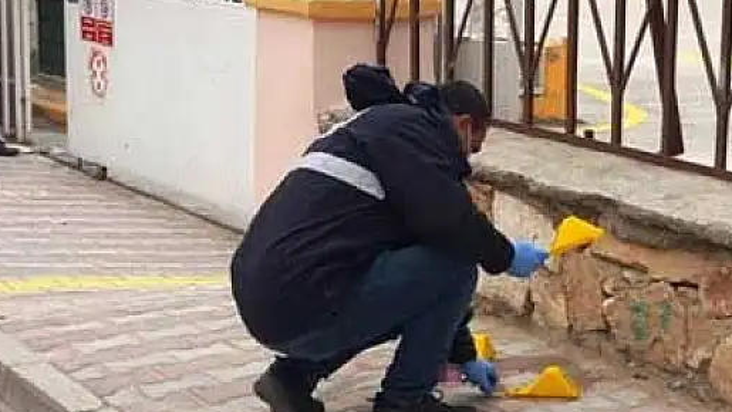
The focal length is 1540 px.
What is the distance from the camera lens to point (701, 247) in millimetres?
4875

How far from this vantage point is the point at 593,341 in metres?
5.52

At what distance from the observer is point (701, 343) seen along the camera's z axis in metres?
4.98

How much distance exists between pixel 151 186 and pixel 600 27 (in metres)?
4.40

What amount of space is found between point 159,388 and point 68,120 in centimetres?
548

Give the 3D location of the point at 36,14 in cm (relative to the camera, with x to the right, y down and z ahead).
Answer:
(-297, -173, 1421)

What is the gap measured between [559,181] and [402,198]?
1.19 metres

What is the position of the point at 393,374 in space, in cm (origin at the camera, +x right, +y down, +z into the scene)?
(8, 52, 478)

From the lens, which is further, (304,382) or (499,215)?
(499,215)

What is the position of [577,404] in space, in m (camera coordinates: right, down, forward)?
(0.70, 0.66, 5.07)

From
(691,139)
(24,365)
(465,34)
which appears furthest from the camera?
(691,139)

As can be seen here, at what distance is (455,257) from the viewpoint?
4609 millimetres

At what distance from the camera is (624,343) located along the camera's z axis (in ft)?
17.6

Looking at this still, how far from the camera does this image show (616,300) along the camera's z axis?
17.5 feet

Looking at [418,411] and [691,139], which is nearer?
[418,411]

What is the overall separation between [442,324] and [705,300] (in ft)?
2.89

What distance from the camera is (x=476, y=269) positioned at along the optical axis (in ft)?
15.7

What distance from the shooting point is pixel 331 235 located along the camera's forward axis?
4529mm

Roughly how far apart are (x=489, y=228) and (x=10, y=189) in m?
5.57

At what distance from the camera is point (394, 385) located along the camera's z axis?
4.77 meters

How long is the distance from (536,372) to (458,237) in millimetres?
1097

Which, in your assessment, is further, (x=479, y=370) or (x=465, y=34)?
(x=465, y=34)

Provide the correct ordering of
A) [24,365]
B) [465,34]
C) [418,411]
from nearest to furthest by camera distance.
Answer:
1. [418,411]
2. [24,365]
3. [465,34]
